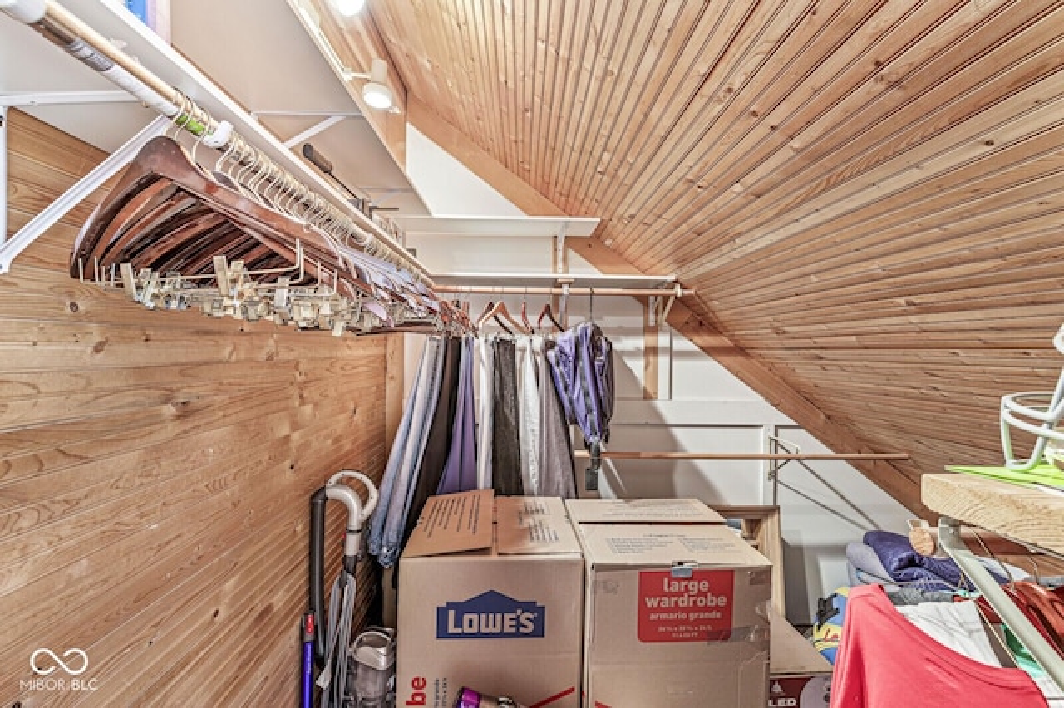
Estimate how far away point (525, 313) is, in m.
2.236
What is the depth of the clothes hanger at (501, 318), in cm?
219.3
